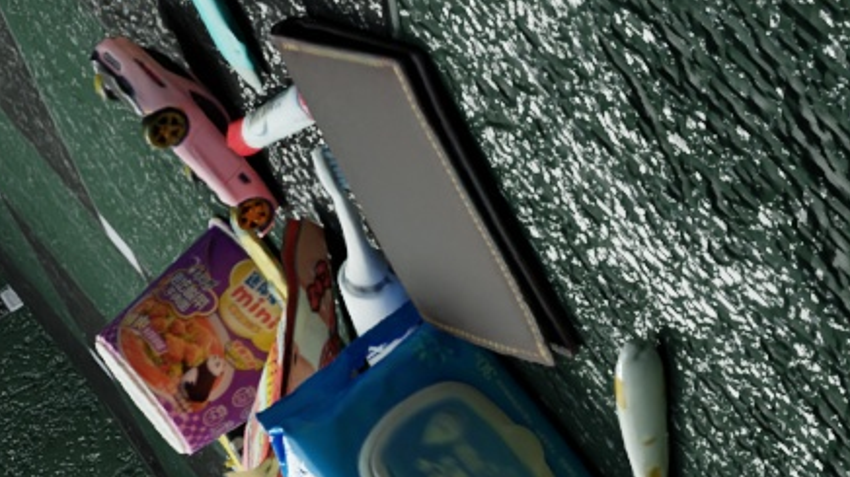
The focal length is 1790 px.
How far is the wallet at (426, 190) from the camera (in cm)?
60.3
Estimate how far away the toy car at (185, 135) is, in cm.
80.9
